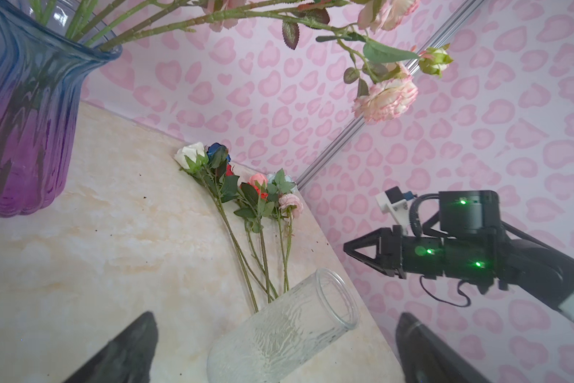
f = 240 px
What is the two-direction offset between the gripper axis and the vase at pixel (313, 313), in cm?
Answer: To center the vase at pixel (313, 313) on the tool axis, the gripper moves 4.3 centimeters right and 13.6 centimeters down.
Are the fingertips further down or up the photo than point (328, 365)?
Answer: In the photo, the fingertips appear further up.
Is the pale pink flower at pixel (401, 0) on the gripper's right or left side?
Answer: The pale pink flower at pixel (401, 0) is positioned to the gripper's right.
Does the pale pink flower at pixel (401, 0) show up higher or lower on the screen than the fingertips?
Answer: The pale pink flower at pixel (401, 0) is higher in the camera image.
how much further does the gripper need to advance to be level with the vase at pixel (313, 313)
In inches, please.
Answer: The forward offset of the vase at pixel (313, 313) from the gripper's fingertips along the tool axis is 4.3 inches.
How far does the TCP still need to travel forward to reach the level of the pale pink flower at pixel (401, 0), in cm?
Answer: Measured along the approach axis, the fingertips are short of the pale pink flower at pixel (401, 0) by 21.1 centimeters.
